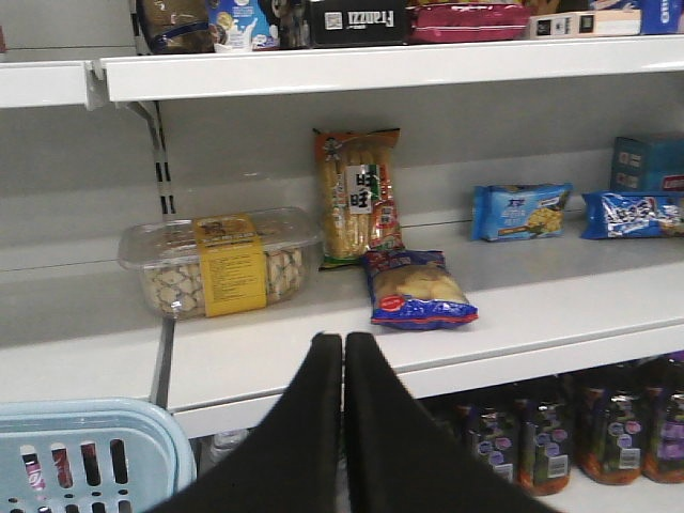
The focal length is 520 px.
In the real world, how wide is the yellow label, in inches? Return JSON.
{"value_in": 2.9}
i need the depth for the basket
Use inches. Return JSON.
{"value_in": 12.8}
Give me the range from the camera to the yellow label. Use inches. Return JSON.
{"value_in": 24.0}
